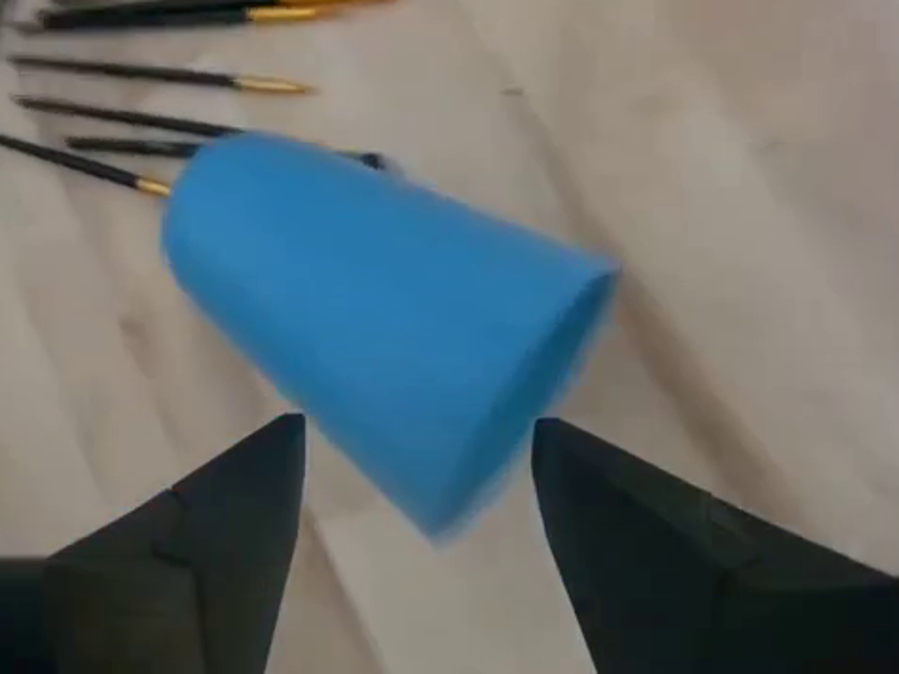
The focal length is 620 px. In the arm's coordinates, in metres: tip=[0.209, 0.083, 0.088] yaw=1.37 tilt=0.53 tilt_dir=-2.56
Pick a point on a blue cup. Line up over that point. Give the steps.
Blue cup: pixel (378, 342)
Going straight down, the gripper lands at: (456, 429)
Gap right in the picture ≈ -0.018 m
Gap up in the picture ≈ 0.018 m
Picture right, in the arm's axes = (cos(yaw), sin(yaw)) = (cos(1.37), sin(1.37)) = (0.199, 0.980)
Picture up, in the arm's axes = (-sin(yaw), cos(yaw)) = (-0.980, 0.199)
Move = gap right × picture right + gap up × picture up = -0.018 × (0.199, 0.980) + 0.018 × (-0.980, 0.199) = (-0.021, -0.014) m
New position = tip + move = (0.209, 0.083) + (-0.021, -0.014) = (0.188, 0.069) m
Length of the move = √((-0.021)² + (-0.014)²) = 0.025 m
Lined up already (within 0.02 m)? 0.025 ≥ 0.02, so no
